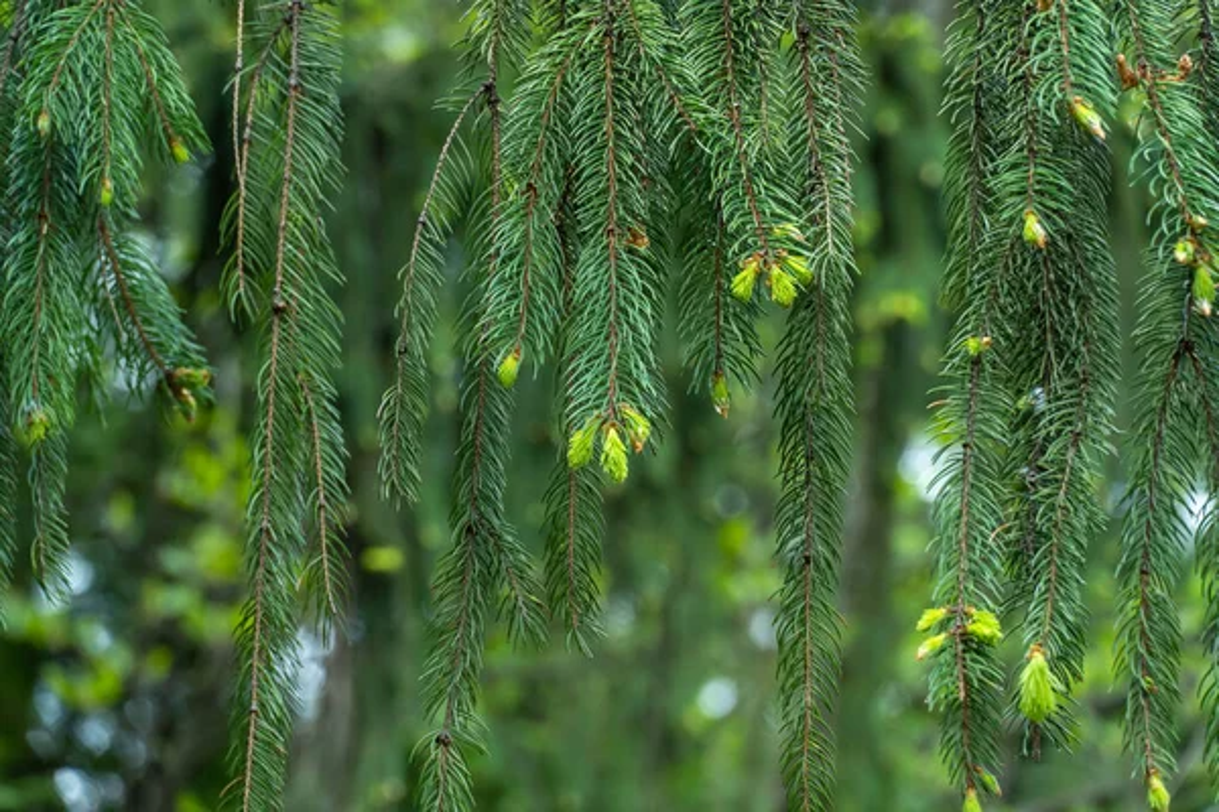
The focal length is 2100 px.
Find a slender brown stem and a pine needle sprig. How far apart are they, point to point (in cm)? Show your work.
Slender brown stem: at (319, 498), depth ≈ 71.3 cm
Pine needle sprig: at (573, 488), depth ≈ 72.2 cm
Gap across the image ≈ 8.6 cm
Depth gap = 72.2 - 71.3 = 0.9 cm
Total distance = √(gap across the image² + depth gap²) = √(8.6² + 0.9²) = 8.6 cm
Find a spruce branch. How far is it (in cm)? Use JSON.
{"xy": [419, 323], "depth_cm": 71.6}
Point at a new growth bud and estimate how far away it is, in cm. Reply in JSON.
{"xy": [1037, 687], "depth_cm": 64.0}
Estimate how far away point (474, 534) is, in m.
0.719
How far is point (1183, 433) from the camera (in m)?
0.674
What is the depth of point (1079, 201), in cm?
68.8
